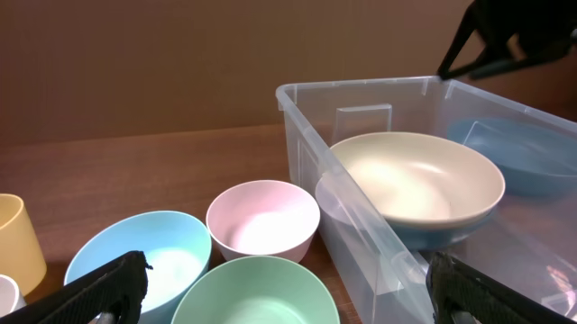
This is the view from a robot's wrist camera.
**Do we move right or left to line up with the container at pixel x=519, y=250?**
Right.

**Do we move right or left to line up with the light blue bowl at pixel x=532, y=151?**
Right.

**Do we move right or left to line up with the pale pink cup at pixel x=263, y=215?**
Left.

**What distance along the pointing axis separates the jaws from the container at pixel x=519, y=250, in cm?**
Roughly 17.8 cm.

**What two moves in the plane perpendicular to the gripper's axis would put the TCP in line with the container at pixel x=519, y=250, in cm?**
Right by 25.8 cm, down by 15.8 cm.

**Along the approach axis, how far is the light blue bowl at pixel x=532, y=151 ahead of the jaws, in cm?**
Roughly 23.6 cm.

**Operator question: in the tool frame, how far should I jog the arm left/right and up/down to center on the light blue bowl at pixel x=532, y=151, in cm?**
Right by 28.0 cm, down by 6.3 cm.

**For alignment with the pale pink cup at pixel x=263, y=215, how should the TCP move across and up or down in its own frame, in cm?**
Left by 3.2 cm, down by 14.4 cm.

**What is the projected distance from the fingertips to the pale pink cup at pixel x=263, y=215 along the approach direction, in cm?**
Roughly 22.3 cm.

